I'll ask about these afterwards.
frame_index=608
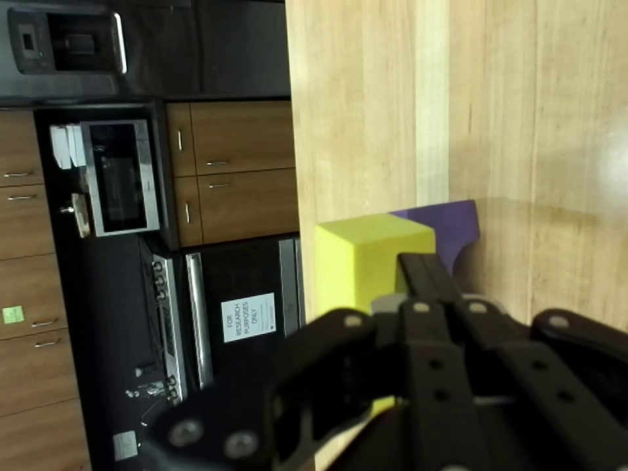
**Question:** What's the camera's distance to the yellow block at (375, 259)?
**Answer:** That's 180 millimeters.

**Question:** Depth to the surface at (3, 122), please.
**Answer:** Somewhere near 2252 millimeters.

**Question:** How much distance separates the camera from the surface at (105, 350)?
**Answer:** 2777 millimeters or so.

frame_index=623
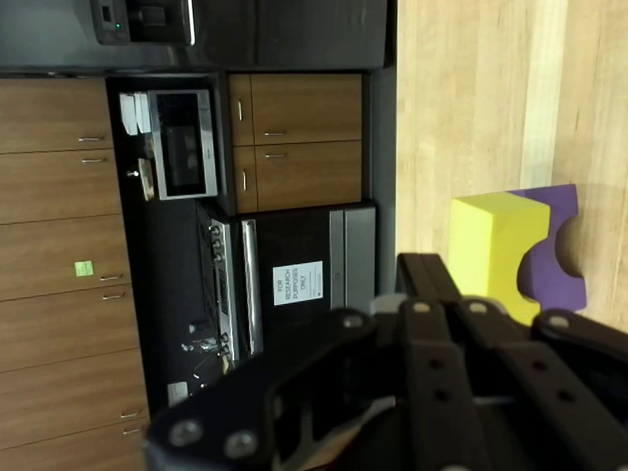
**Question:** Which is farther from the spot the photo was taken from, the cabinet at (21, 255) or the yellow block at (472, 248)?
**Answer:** The more distant is the cabinet.

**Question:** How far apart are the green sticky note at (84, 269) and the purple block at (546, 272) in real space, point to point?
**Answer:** It's about 2720 millimeters.

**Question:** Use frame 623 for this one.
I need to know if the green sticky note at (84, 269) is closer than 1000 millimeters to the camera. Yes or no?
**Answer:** No

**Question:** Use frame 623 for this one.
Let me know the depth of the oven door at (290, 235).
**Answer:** 2608 millimeters, roughly.

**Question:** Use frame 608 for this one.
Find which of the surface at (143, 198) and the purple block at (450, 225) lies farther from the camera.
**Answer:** It would be the surface at (143, 198).

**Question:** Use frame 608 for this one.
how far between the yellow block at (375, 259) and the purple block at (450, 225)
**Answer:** 59 millimeters or so.

